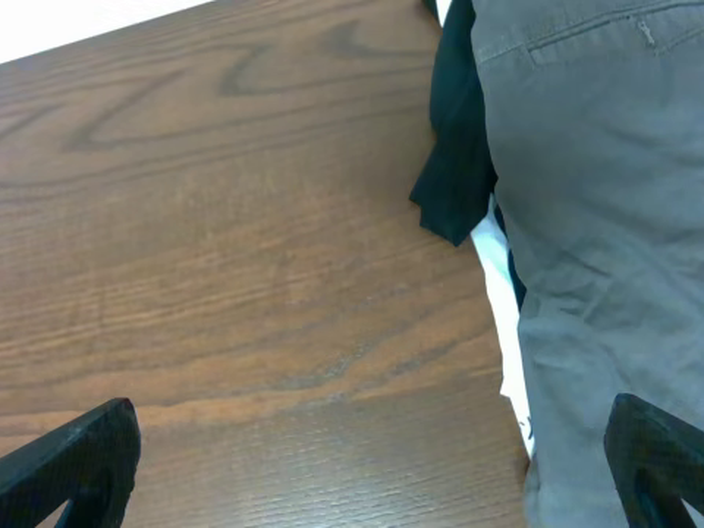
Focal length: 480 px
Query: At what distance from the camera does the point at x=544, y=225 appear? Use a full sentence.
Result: Relative to the camera, the point at x=544, y=225 sits at a depth of 26.3 centimeters.
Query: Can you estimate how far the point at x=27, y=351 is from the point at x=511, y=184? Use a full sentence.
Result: The point at x=27, y=351 lies at a distance from the point at x=511, y=184 of about 35.8 centimeters.
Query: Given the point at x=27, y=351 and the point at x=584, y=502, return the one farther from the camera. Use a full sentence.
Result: Of the point at x=27, y=351 and the point at x=584, y=502, the camera is farther from the point at x=27, y=351.
